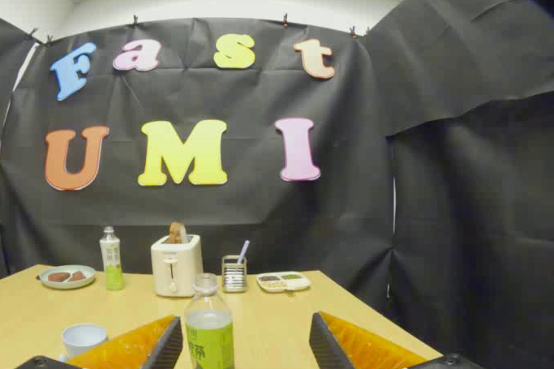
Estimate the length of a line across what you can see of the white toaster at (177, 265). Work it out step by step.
Real size ≈ 14.0 cm
Endpoints: (152, 268), (202, 264)
Size in the image = √((202 − 152)² + (268 − 264)²) = 50 px
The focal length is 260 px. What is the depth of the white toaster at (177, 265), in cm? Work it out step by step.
Depth = focal length × real size ÷ size in the image = 260 × 14.0 ÷ 50 = 72.8 cm
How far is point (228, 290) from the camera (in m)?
0.738
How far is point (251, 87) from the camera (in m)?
1.040
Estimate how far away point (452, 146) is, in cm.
67.3
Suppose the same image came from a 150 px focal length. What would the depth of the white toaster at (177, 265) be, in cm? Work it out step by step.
Depth = focal length × real size ÷ size in the image = 150 × 14.0 ÷ 50 = 42.0 cm
